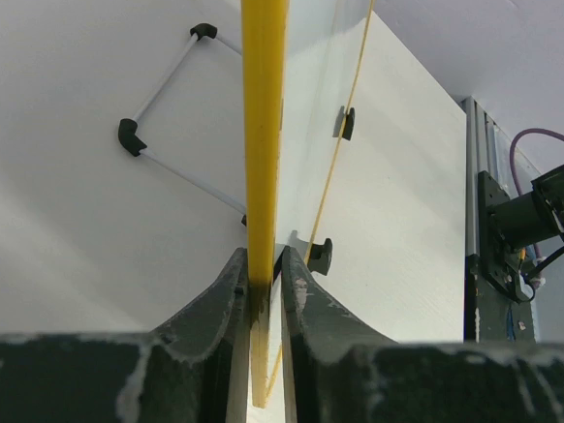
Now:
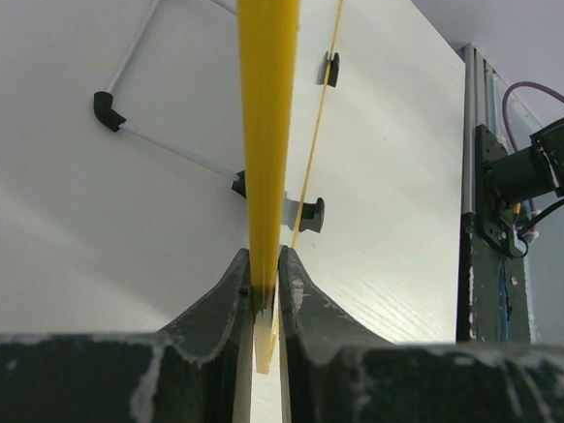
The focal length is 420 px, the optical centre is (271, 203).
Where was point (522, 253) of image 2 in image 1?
[529, 297]
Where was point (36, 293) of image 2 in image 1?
[53, 302]
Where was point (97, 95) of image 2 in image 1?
[123, 121]
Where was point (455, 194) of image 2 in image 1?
[460, 236]
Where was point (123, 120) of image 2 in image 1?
[144, 146]
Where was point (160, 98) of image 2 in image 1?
[179, 130]
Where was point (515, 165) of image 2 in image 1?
[517, 209]
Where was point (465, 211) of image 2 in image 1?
[470, 253]
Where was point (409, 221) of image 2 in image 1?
[415, 260]
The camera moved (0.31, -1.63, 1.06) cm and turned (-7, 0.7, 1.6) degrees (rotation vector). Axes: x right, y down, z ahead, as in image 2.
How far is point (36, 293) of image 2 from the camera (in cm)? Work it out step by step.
Same point in image 1: (53, 302)
Lens distortion: small
With the camera's turn undone = (53, 302) rotated by (7, -0.7, -1.6) degrees = (53, 256)
Parallax in y = 256 - 293 = -37 px
Pixels from centre = 256 - 203 = 53 px
Depth = (focal length × move down - pixels from centre × move ahead) / parallax = (420 × (-1.63) - 53 × 1.06) / (-37) = (-684.6 - 56.18) / (-37) = -740.78 / (-37) = 20.0 cm
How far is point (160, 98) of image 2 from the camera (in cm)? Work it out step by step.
Same point in image 1: (179, 130)
Lens distortion: small
With the camera's turn undone = (179, 130) rotated by (7, -0.7, -1.6) degrees = (168, 78)
Parallax in y = 78 - 98 = -20 px
Pixels from centre = 78 - 203 = -125 px
Depth = (focal length × move down - pixels from centre × move ahead) / parallax = (420 × (-1.63) - (-125) × 1.06) / (-20) = (-684.6 - (-132.5)) / (-20) = -552.1 / (-20) = 27.6 cm
